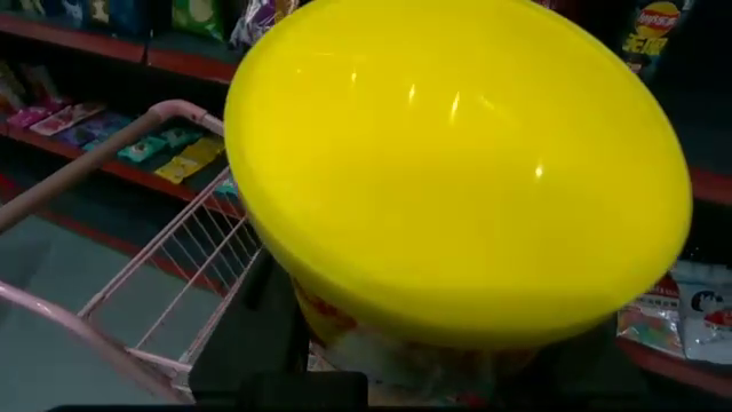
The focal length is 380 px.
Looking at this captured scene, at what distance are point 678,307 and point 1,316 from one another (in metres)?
2.088

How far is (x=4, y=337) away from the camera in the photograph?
1.305 metres

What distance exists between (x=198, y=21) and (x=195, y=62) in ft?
0.405

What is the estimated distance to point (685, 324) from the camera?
0.790m

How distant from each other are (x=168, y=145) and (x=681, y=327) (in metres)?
1.432

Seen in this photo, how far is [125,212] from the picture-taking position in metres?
1.632

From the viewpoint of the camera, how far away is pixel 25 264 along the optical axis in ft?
5.290

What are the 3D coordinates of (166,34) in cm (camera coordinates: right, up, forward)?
(-48.3, 42.8, 88.4)

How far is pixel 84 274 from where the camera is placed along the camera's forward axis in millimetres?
1594

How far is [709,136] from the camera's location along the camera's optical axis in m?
0.587

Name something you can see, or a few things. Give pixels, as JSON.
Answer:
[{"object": "yellow lid", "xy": [459, 160]}]

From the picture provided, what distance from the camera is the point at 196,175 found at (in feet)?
3.607

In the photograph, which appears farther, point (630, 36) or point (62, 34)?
point (62, 34)

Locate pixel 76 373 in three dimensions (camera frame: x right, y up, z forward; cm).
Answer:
(-97.3, -53.1, 123.4)

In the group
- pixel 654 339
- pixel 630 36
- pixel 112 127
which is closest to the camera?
pixel 630 36

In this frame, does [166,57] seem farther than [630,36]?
Yes

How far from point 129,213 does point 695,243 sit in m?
1.971

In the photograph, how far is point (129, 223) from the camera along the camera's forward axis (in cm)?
158.4
